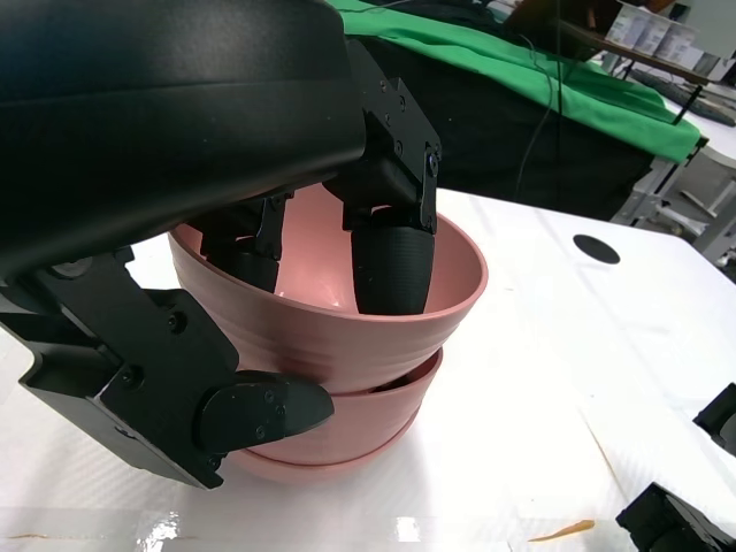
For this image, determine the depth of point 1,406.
Approx. 8.8 inches.
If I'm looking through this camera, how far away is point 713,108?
Approx. 51.9 inches.
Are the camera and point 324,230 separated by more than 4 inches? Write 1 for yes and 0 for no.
1
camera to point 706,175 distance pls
Approx. 127.9 inches.
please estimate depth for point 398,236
Approx. 5.6 inches.
